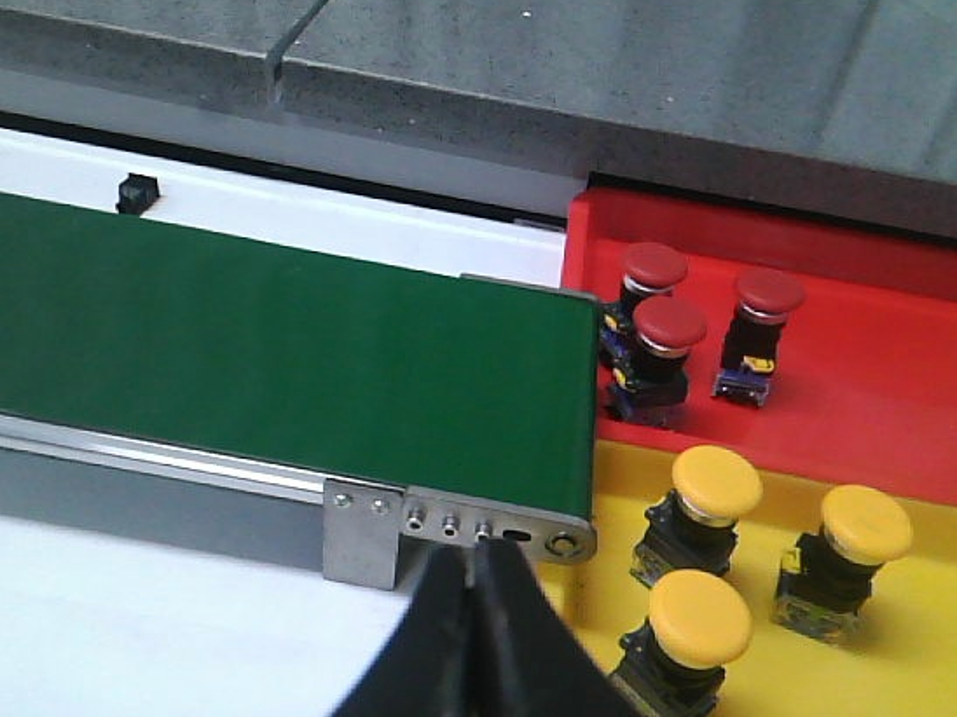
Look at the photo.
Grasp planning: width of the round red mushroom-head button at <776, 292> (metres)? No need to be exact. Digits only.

0.04

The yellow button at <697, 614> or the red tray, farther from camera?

red tray

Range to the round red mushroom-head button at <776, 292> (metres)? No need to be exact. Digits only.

0.47

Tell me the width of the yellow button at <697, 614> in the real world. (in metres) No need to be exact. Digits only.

0.04

